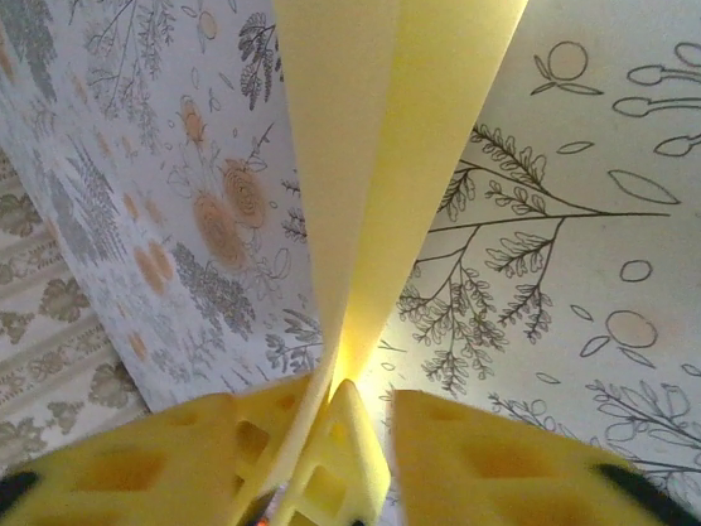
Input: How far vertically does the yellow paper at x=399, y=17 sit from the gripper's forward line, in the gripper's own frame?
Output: up: 6.8 centimetres
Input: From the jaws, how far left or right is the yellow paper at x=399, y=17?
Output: right: 1.7 centimetres
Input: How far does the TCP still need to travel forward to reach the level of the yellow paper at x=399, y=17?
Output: 3.5 centimetres
